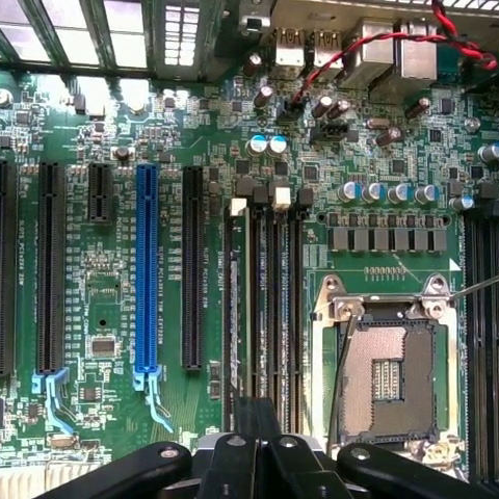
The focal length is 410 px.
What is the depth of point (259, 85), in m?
0.196
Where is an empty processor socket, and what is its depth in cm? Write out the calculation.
Position in the image: (387, 379)
Opposite edges: (387, 322), (387, 442)
Apparent span = 442 - 322 = 120 px
Actual span ~ 5.8 cm
Depth = focal length * actual span / apparent span = 410 * 5.8 / 120 = 19.8 cm
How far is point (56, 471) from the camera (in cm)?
17.1
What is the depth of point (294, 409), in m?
0.191
